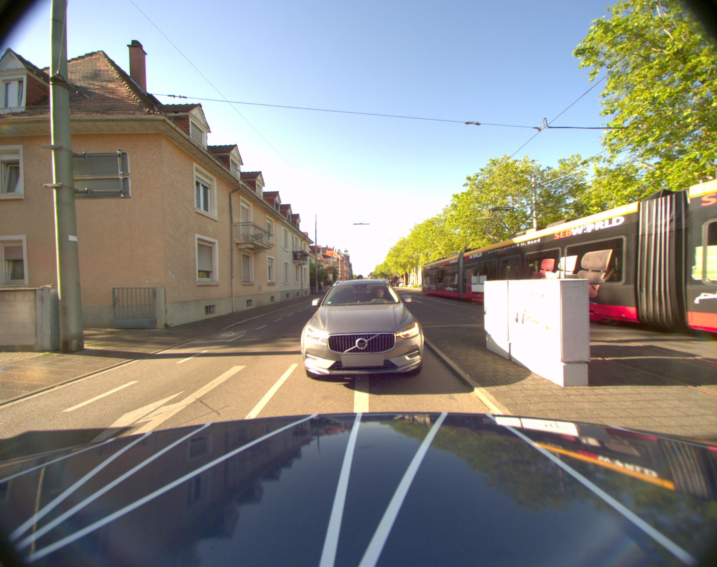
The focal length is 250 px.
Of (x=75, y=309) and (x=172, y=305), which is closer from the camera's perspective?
(x=75, y=309)

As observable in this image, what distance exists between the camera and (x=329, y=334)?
12.0ft

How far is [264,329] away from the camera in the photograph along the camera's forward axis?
9.94 m

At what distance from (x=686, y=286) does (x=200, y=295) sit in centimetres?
1522

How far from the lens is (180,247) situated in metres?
10.2

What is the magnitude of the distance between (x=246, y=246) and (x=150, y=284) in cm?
611

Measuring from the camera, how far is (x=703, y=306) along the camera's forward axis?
5.06m

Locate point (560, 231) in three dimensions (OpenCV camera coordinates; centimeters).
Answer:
(680, -185, 856)

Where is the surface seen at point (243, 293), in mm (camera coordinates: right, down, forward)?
(-7109, 447, 15397)

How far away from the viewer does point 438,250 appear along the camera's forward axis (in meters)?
48.8

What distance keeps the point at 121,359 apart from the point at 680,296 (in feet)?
41.9

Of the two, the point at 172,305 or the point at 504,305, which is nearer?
the point at 504,305

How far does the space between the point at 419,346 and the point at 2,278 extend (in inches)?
607

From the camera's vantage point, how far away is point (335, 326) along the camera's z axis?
3.93 m

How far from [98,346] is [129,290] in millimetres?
2902

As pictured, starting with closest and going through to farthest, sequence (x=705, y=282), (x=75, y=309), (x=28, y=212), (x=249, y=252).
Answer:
(x=705, y=282) → (x=75, y=309) → (x=28, y=212) → (x=249, y=252)

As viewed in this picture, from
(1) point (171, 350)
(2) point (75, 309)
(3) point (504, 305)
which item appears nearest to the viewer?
(3) point (504, 305)

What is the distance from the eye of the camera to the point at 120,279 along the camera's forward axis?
925 cm

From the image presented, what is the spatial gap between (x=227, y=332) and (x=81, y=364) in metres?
4.16

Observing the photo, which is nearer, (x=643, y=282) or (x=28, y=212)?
(x=643, y=282)

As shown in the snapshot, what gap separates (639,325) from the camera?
614 centimetres

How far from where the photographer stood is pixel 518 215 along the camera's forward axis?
3138 centimetres

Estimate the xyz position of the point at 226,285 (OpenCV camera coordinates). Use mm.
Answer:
(-7144, -56, 13451)
